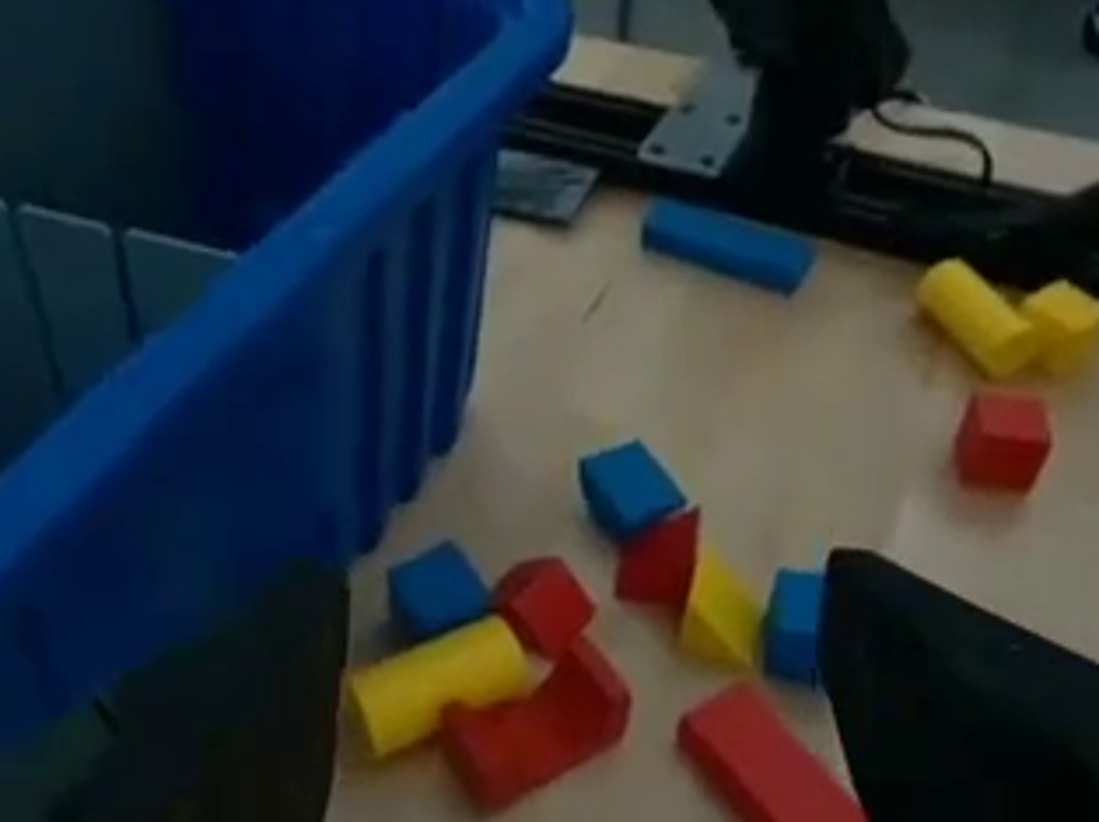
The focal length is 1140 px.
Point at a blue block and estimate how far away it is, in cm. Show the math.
Position in the image: (733, 246)
Edges: (644, 222), (805, 269)
Apparent span = sqrt((805 - 644)^2 + (269 - 222)^2) = 168 px
True span ≈ 9.1 cm
Distance = focal length * true span / apparent span = 1140 * 9.1 / 168 = 61.8 cm
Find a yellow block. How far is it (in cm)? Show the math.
Position in the image: (460, 666)
Edges: (359, 718), (521, 651)
Apparent span = sqrt((521 - 359)^2 + (718 - 651)^2) = 175 px
True span ≈ 6.1 cm
Distance = focal length * true span / apparent span = 1140 * 6.1 / 175 = 39.7 cm
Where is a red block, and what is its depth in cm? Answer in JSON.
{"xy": [747, 753], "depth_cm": 38.9}
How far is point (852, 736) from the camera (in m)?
0.10
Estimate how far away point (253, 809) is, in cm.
7.7
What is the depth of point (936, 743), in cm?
8.5
